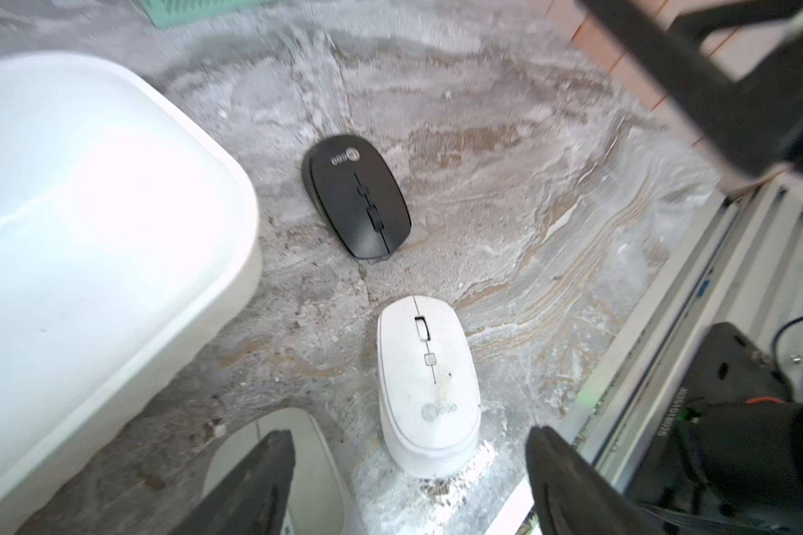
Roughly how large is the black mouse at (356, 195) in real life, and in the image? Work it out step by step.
True span ~ 8.9 cm
Edge pixels: (322, 139), (392, 253)
Apparent span = sqrt((392 - 322)**2 + (253 - 139)**2) = 134 px
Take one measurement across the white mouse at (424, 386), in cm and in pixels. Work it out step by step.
True span ~ 5.8 cm
Edge pixels: (379, 390), (478, 383)
Apparent span = sqrt((478 - 379)**2 + (390 - 383)**2) = 99 px
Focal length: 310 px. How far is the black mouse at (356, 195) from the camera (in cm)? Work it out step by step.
Distance = focal length * true span / apparent span = 310 * 8.9 / 134 = 20.6 cm
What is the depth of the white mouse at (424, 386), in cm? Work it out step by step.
Distance = focal length * true span / apparent span = 310 * 5.8 / 99 = 18.2 cm
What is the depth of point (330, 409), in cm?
18.8
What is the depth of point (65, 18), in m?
0.242
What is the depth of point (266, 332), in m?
0.195
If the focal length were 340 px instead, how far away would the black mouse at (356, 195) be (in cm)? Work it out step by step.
Distance = focal length * true span / apparent span = 340 * 8.9 / 134 = 22.6 cm
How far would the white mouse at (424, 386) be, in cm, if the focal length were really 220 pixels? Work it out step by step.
Distance = focal length * true span / apparent span = 220 * 5.8 / 99 = 12.9 cm
